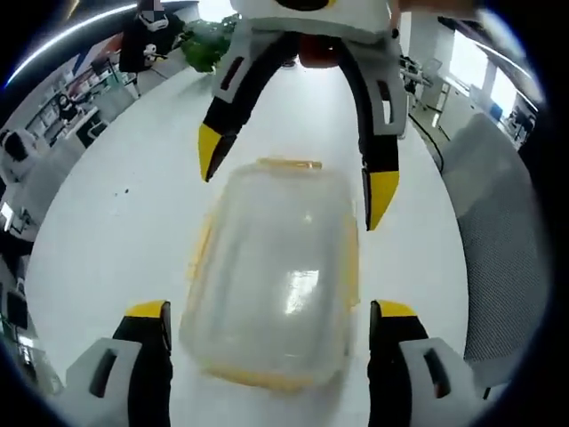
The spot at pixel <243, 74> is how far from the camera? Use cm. about 9.8 cm
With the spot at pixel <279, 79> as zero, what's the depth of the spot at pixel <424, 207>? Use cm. about -28.2 cm
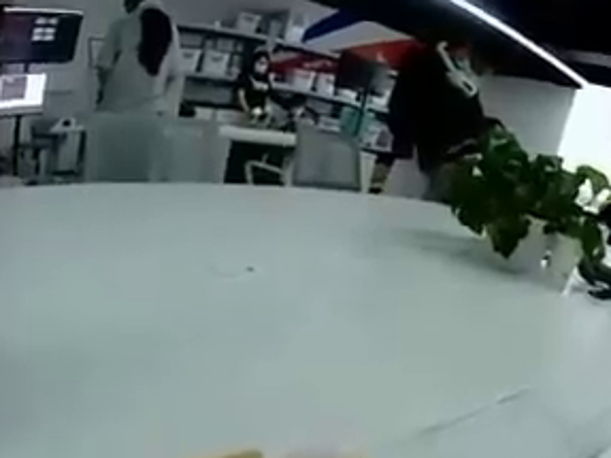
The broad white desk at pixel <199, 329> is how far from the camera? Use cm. about 44.5 cm
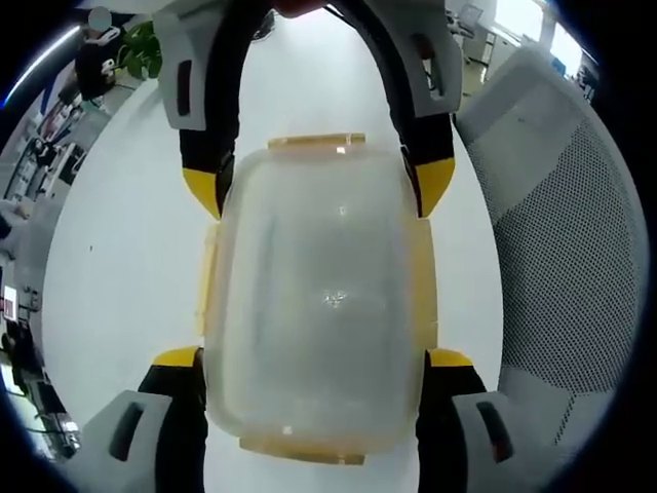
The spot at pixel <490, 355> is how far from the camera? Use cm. about 12.7 cm
